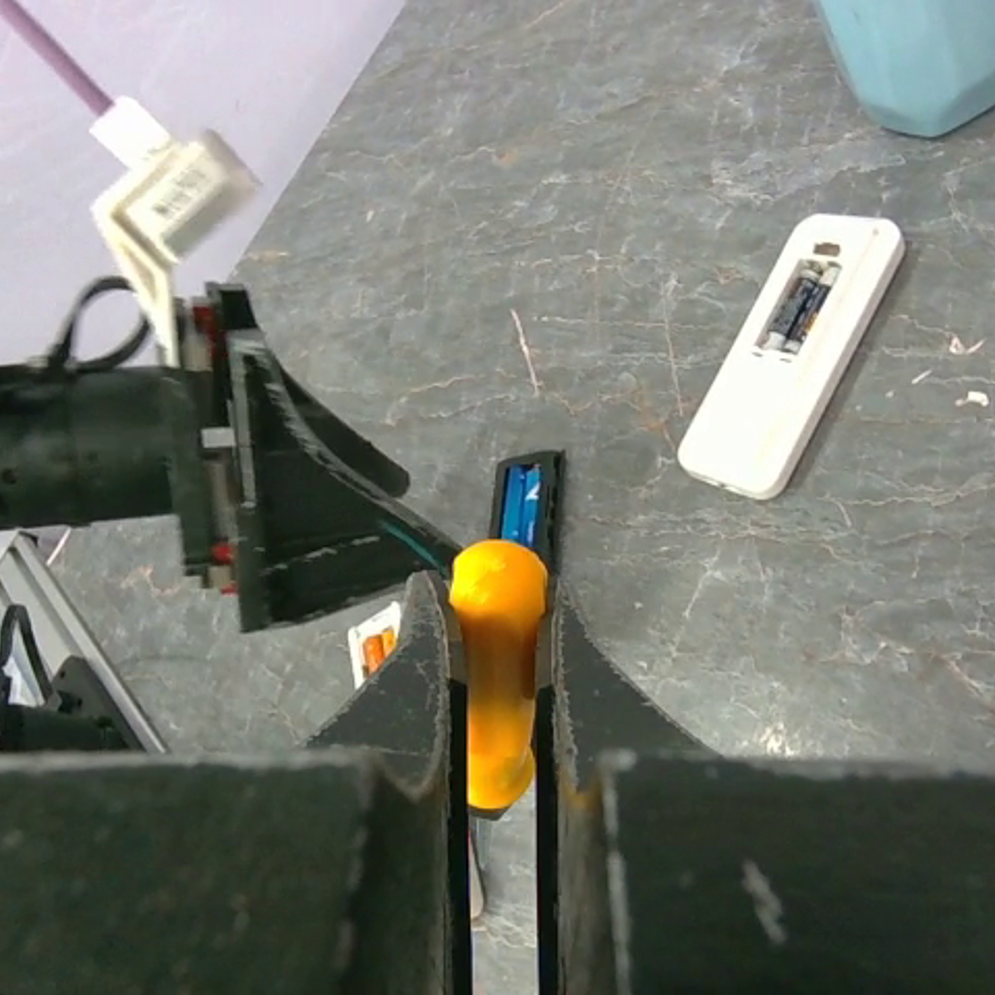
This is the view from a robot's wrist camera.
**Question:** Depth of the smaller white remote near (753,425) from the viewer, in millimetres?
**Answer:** 333 mm

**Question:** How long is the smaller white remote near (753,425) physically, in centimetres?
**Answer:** 13.0 cm

